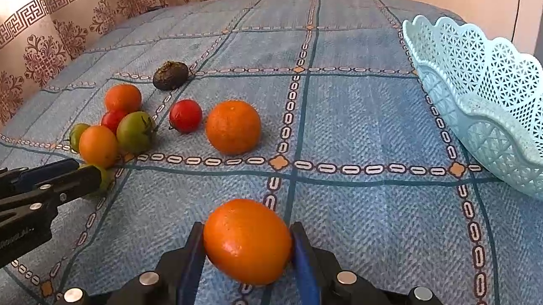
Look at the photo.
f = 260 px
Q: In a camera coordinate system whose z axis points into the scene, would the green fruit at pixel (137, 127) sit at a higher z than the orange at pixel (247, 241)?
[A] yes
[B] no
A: A
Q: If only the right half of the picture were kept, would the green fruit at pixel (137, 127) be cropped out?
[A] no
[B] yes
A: B
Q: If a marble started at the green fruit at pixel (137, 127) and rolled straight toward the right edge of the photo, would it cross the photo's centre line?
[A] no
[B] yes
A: B
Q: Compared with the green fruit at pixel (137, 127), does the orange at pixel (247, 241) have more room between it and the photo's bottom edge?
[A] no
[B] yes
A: A
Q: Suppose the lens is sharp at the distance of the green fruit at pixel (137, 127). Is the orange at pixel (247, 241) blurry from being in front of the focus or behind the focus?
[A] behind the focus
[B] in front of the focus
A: B
